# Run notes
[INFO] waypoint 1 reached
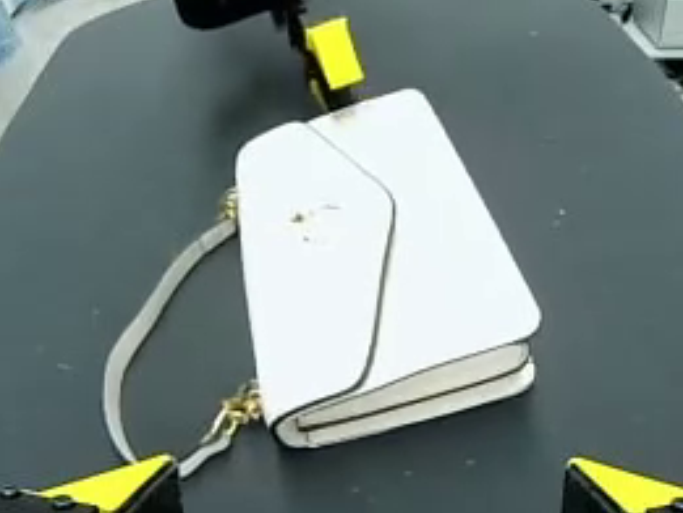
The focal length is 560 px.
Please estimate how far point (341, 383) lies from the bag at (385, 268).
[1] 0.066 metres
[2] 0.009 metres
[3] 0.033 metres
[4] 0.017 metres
1
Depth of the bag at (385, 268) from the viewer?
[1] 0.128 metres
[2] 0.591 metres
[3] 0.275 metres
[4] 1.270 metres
3
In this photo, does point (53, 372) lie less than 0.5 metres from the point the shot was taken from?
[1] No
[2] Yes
2
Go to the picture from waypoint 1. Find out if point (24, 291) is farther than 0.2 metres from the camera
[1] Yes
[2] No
1
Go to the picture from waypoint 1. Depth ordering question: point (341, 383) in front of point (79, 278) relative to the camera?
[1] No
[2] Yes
2
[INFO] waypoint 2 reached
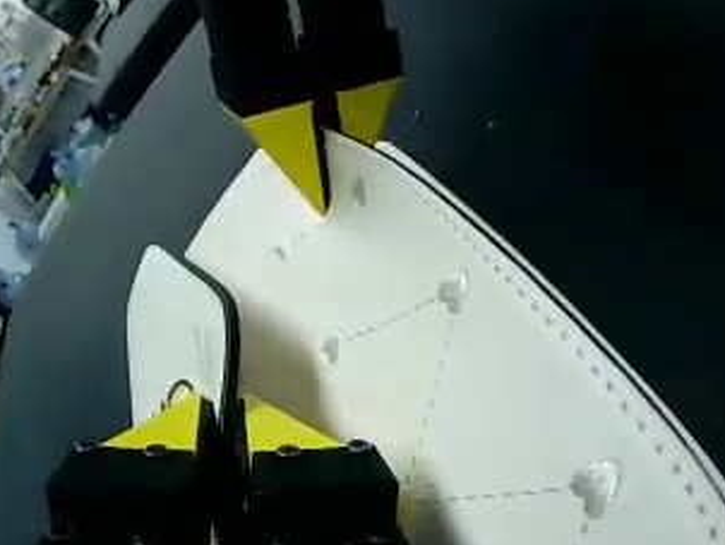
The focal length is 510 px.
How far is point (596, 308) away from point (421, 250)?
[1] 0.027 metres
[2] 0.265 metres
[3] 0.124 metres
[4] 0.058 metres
4
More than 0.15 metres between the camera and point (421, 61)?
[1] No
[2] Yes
2
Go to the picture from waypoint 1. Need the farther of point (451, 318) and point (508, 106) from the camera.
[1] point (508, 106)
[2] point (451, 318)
1
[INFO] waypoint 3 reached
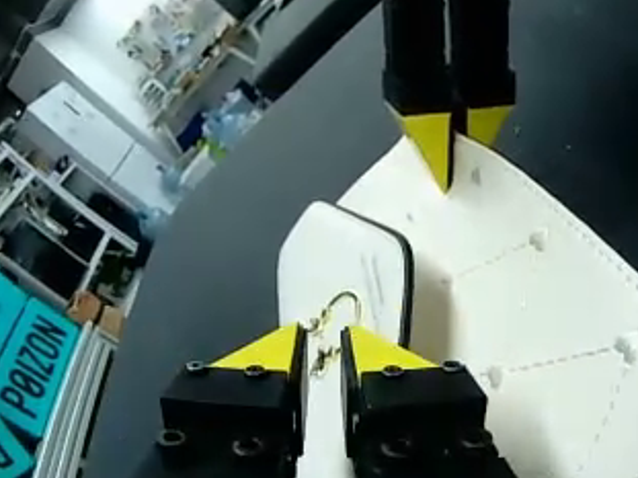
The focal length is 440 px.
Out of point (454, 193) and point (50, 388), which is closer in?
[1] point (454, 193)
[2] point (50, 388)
1
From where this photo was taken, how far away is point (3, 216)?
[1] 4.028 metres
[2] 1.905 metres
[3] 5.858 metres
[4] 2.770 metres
4
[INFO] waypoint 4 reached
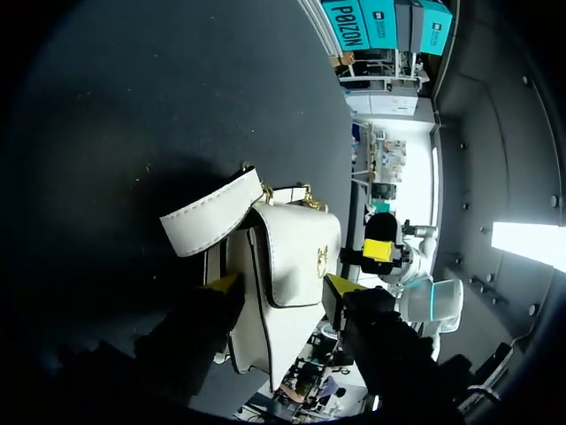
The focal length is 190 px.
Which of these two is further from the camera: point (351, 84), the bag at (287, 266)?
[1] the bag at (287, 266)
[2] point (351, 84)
2
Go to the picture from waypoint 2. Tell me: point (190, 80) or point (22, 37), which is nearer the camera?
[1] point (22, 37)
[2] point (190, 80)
2
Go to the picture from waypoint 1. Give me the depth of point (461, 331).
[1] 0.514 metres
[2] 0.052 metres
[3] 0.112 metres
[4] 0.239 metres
4
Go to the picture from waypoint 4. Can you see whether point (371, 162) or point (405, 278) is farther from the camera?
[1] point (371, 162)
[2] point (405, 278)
1
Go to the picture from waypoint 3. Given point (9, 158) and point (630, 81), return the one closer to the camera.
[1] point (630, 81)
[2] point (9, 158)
1
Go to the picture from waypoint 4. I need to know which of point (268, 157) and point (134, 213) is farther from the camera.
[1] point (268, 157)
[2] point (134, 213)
1
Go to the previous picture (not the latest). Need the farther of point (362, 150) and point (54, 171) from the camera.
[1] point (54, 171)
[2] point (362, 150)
1
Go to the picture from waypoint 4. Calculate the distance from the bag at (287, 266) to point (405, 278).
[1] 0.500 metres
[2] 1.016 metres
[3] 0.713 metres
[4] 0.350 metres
4
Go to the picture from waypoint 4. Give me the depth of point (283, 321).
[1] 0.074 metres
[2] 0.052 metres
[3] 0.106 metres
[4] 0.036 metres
3
